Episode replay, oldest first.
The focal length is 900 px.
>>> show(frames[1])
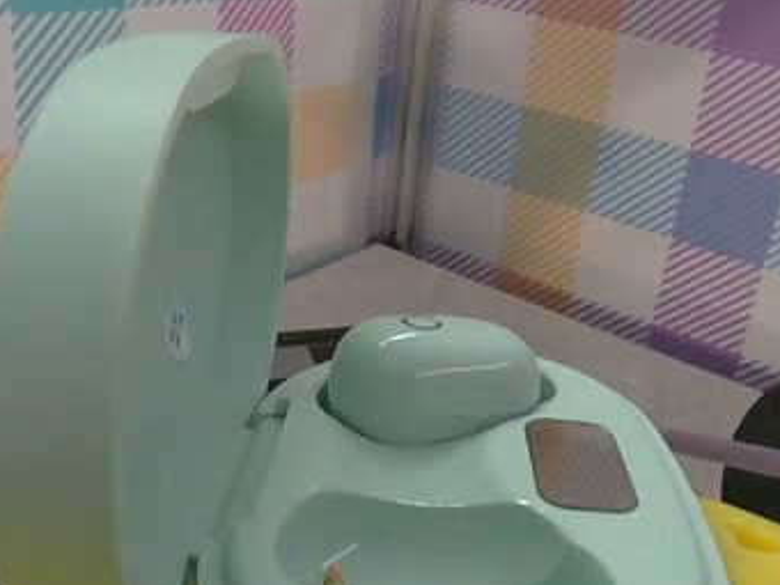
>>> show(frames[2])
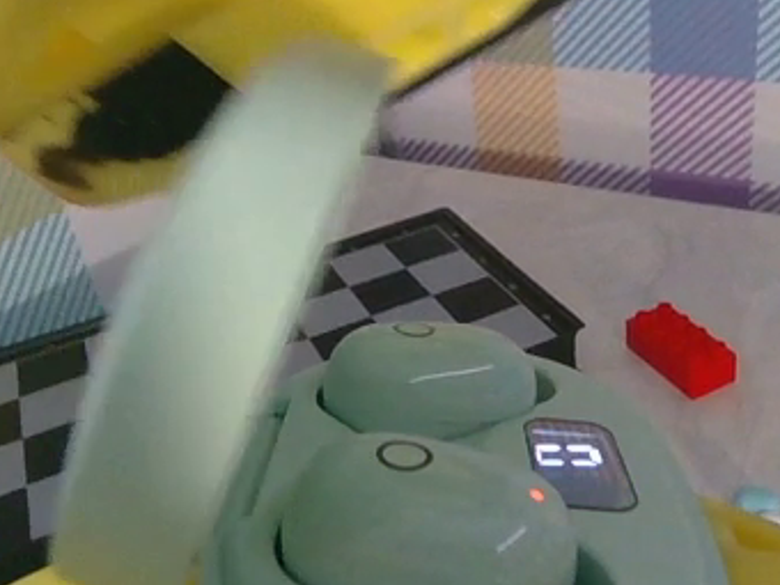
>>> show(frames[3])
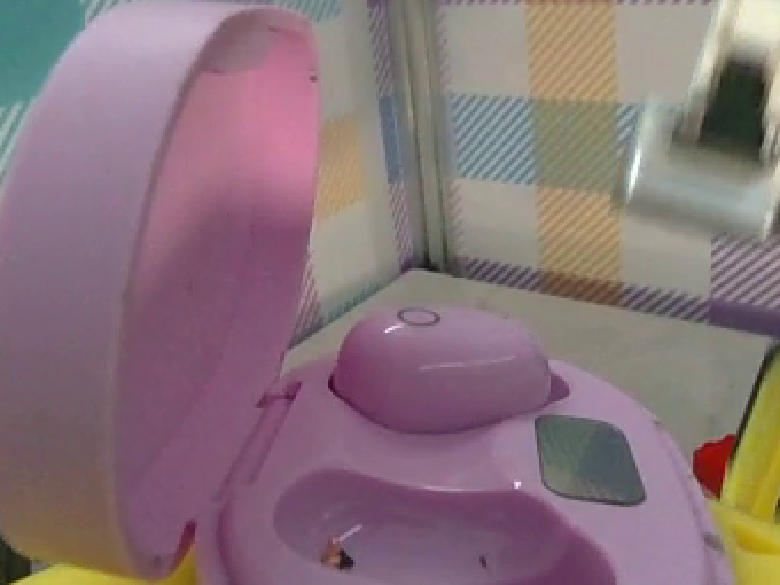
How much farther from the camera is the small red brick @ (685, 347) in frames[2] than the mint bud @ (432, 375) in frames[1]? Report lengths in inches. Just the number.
16.8

